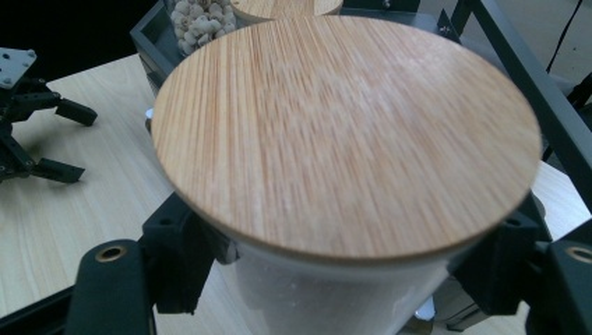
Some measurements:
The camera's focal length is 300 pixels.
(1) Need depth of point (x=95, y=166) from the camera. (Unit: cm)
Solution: approximately 36.1 cm
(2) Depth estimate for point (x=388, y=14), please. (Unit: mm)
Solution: approximately 352 mm
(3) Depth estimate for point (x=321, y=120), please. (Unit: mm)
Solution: approximately 61 mm
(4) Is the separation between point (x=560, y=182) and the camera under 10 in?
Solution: no
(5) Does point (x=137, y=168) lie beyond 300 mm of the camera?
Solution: yes
